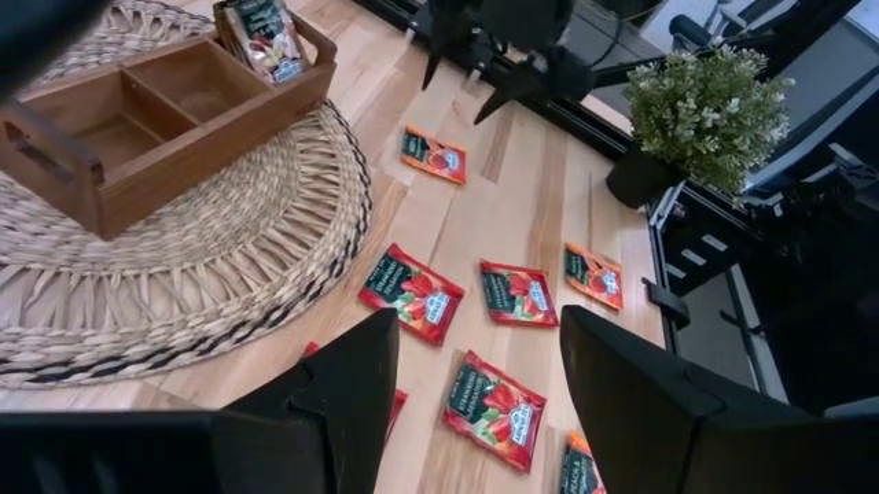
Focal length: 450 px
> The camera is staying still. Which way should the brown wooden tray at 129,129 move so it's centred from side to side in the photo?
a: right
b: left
a
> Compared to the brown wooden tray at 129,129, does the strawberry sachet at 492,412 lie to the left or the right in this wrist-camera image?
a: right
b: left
a
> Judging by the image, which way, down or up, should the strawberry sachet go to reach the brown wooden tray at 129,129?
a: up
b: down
a
